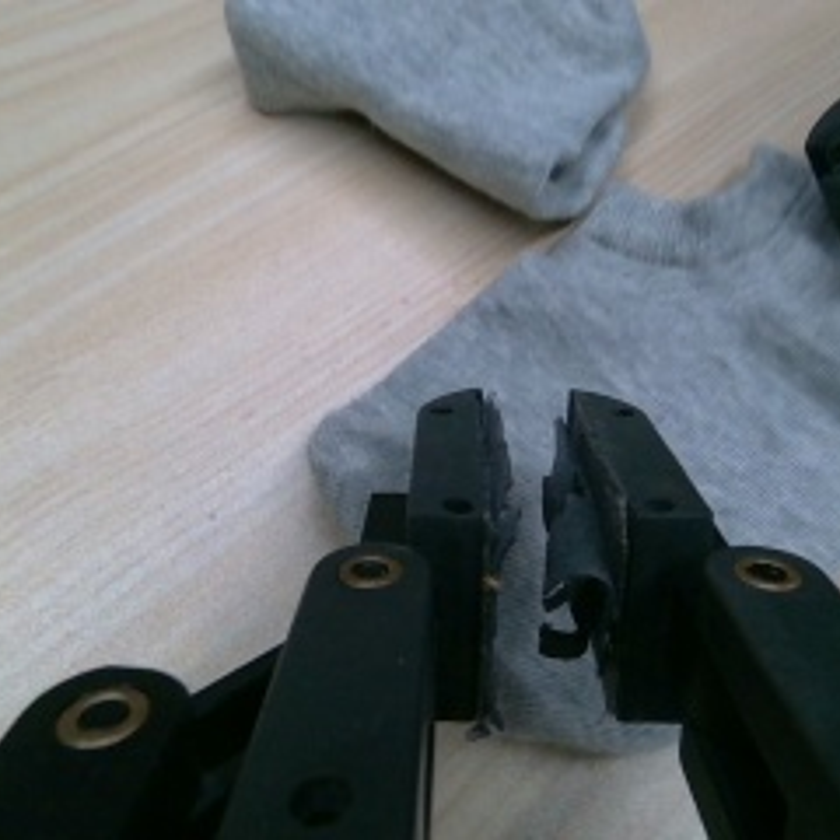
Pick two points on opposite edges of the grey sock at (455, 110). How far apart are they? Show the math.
Actual span ≈ 8.1 cm
Edge pixels: (260, 110), (621, 110)
Span in pixels = 621 - 260 = 361 px
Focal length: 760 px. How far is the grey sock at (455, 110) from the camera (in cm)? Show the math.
Depth = focal length · actual span / span in pixels = 760 · 8.1 / 361 = 17.1 cm
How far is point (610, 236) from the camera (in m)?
0.160
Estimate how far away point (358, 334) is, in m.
0.144
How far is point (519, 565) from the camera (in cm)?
10.4
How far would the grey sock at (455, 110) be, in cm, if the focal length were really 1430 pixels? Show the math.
Depth = focal length · actual span / span in pixels = 1430 · 8.1 / 361 = 32.1 cm
